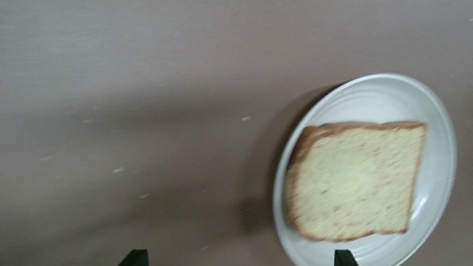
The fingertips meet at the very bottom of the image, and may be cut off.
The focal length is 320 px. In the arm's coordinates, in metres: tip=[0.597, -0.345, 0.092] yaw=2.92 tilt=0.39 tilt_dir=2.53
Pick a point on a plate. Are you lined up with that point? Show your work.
Plate: pixel (441, 182)
Going straight down, the gripper lands at: (205, 186)
Error right in the picture ≈ 0.251 m
Error up in the picture ≈ -0.031 m
Picture right, in the arm's axes = (cos(yaw), sin(yaw)) = (cos(2.92), sin(2.92)) = (-0.976, 0.220)
Picture up, in the arm's axes = (-sin(yaw), cos(yaw)) = (-0.220, -0.976)
Move = error right × picture right + error up × picture up = 0.251 × (-0.976, 0.220) + (-0.031) × (-0.220, -0.976) = (-0.238, 0.085) m
New position = tip + move = (0.597, -0.345) + (-0.238, 0.085) = (0.359, -0.260) m
Distance to move = √((-0.238)² + 0.085²) = 0.253 m
Lined up (within 0.02 m)? 0.253 ≥ 0.02, so no
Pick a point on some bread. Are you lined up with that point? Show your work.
Bread: pixel (357, 179)
Going straight down, the gripper lands at: (205, 186)
Error right in the picture ≈ 0.146 m
Error up in the picture ≈ -0.013 m (as if seen from straight overhead; perspective puts the point's pixel above the landing spot)
Picture right, in the arm's axes = (cos(yaw), sin(yaw)) = (cos(2.92), sin(2.92)) = (-0.976, 0.220)
Picture up, in the arm's axes = (-sin(yaw), cos(yaw)) = (-0.220, -0.976)
Move = error right × picture right + error up × picture up = 0.146 × (-0.976, 0.220) + (-0.013) × (-0.220, -0.976) = (-0.140, 0.045) m
New position = tip + move = (0.597, -0.345) + (-0.140, 0.045) = (0.457, -0.300) m
Distance to move = √((-0.140)² + 0.045²) = 0.147 m
Lined up (within 0.02 m)? 0.147 ≥ 0.02, so no
